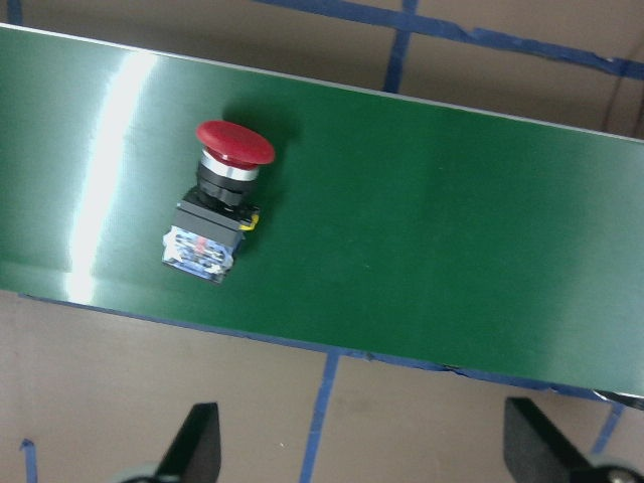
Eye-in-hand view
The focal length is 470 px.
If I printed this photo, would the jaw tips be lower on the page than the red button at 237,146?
yes
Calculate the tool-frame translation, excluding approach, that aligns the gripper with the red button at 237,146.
5.4 centimetres to the left, 9.6 centimetres up
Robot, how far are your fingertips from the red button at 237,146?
13.4 centimetres
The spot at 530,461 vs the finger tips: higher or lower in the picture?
lower
